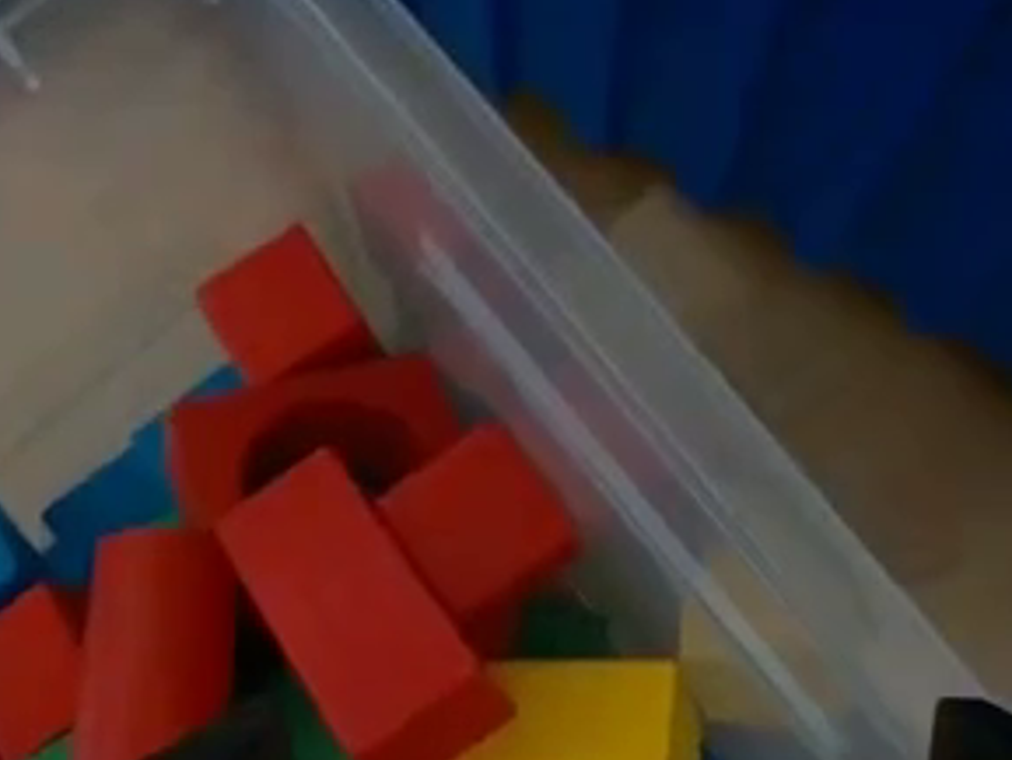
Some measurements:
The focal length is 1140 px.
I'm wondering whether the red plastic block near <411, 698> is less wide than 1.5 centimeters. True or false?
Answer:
false
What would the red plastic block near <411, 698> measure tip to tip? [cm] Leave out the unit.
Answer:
6.4
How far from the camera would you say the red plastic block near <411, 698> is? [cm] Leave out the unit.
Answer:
21.1
